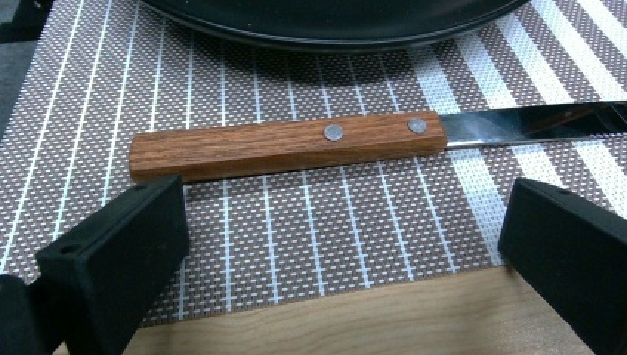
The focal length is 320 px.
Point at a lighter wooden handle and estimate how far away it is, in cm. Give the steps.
Position in the image: (206, 154)
Opposite edges: (128, 160), (444, 135)
Span in the image = sqrt((444 - 128)^2 + (160 - 135)^2) = 317 px
Physical span ≈ 9.8 cm
Depth = focal length * physical span / span in the image = 320 * 9.8 / 317 = 9.9 cm
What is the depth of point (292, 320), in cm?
8.6
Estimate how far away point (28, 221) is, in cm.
9.9
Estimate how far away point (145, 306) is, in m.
0.07
